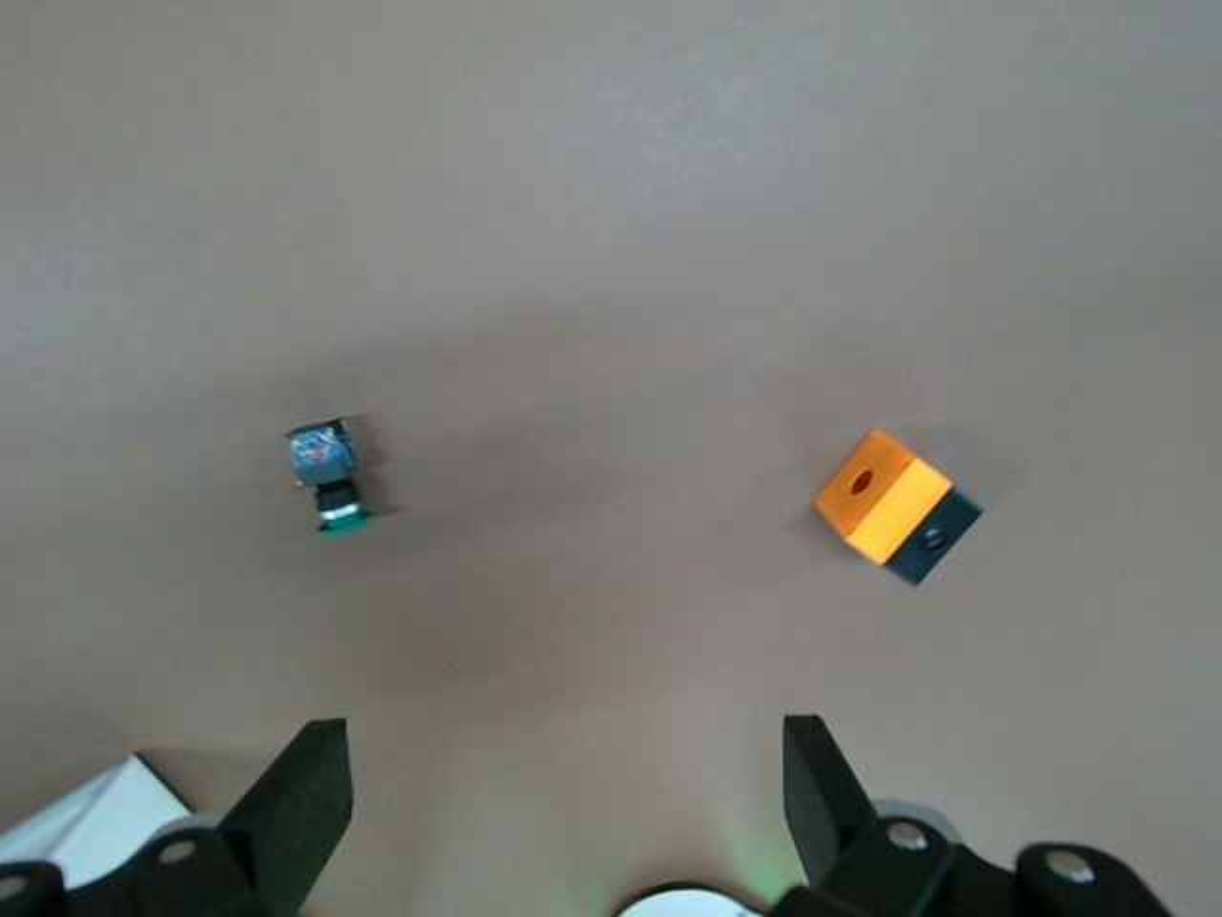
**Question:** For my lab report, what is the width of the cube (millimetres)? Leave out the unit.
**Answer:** 94

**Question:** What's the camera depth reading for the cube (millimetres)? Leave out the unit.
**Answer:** 489

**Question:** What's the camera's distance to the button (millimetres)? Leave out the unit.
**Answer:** 512

